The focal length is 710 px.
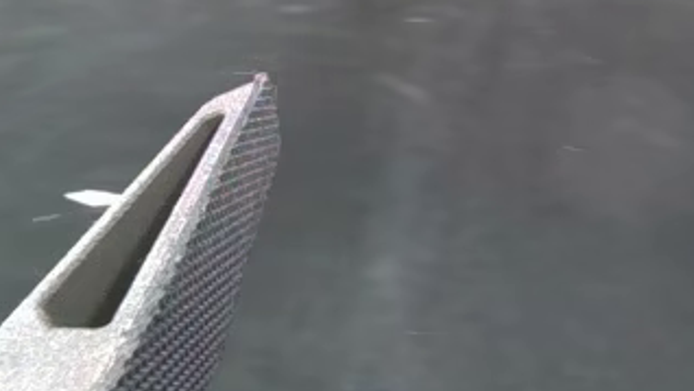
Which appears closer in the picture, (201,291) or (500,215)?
(201,291)

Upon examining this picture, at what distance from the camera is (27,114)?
39.9cm

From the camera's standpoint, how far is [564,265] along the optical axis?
12.15 inches

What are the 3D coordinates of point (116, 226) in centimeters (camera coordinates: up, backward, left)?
(-0.4, -10.3, 3.0)

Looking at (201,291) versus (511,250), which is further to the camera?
(511,250)

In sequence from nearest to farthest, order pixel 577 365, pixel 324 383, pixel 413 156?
pixel 577 365 → pixel 324 383 → pixel 413 156

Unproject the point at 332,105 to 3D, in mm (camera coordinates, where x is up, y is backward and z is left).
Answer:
(46, -366, 6)

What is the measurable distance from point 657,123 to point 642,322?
0.324 ft

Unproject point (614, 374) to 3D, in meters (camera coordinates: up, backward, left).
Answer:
(-0.075, -0.287, -0.112)

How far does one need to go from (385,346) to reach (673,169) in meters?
0.156

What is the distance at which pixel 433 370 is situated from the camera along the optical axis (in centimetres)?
30.6

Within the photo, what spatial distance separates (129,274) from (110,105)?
0.310m

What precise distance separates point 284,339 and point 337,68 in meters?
0.139

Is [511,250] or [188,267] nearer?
[188,267]

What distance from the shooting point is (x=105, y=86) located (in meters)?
0.397

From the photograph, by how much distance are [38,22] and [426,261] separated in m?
0.258

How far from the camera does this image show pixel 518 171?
331mm

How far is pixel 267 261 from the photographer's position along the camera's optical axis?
13.45 inches

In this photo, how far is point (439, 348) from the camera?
1.011 feet

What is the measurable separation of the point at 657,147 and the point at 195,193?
10.78 inches

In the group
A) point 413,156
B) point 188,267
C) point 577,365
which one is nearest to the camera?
point 188,267

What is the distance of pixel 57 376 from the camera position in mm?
85

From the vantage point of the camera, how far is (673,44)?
0.339 metres
